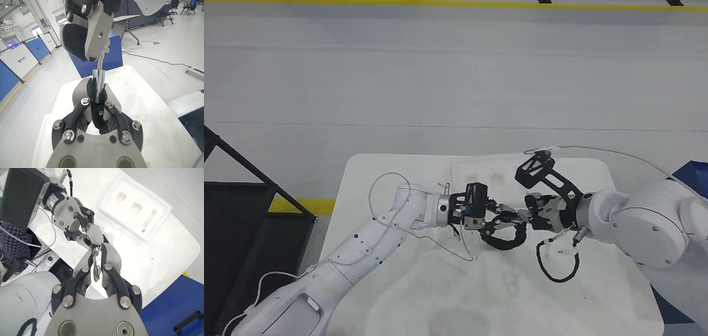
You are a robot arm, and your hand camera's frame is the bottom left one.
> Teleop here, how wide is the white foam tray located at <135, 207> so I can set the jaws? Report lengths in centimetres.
about 21.6 cm
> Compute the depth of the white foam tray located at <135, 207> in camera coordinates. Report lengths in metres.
about 0.367 m
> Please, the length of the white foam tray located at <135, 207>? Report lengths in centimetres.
about 31.3 cm
